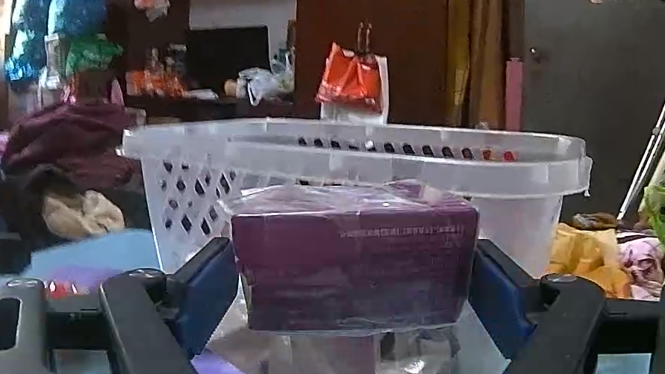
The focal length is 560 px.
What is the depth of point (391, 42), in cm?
259.2
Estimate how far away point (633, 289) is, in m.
0.943
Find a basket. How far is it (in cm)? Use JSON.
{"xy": [518, 177], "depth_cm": 23.1}
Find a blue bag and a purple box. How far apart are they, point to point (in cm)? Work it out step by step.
Blue bag: at (79, 8), depth: about 304.9 cm
Purple box: at (328, 257), depth: about 11.6 cm
Offset in the image plane: about 178.7 cm
Depth offset = 304.9 - 11.6 = 293.3 cm
Straight-line distance = sqrt(offset in the image plane^2 + depth offset^2) = sqrt(178.7^2 + 293.3^2) = 343.5 cm
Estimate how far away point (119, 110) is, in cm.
158.6
